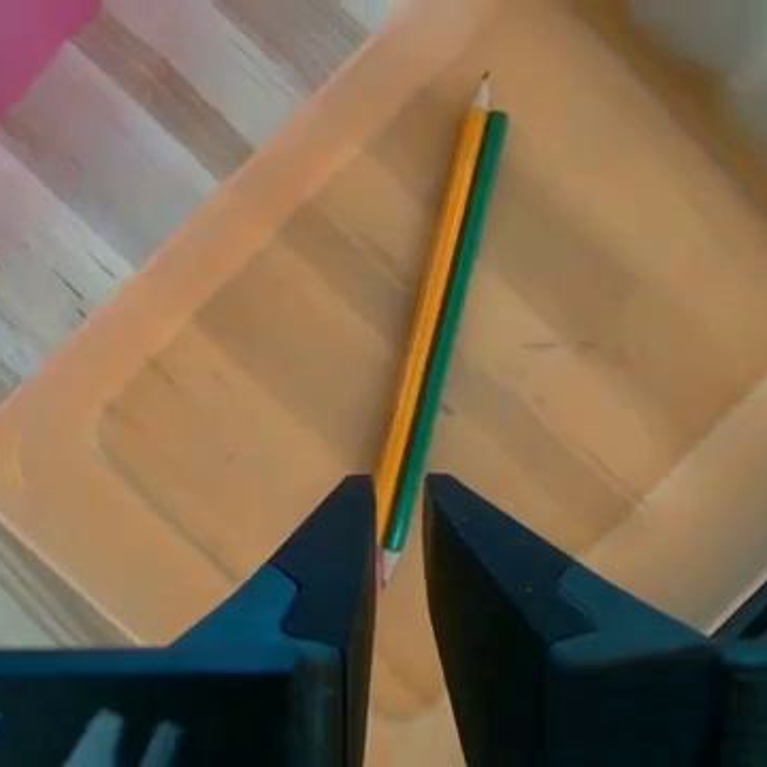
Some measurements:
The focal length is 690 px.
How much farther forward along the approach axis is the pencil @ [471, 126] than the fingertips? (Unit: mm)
Approx. 166mm.

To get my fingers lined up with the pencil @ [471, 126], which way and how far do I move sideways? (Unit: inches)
Right 1.4in.

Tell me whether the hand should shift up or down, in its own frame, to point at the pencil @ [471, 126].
Up.

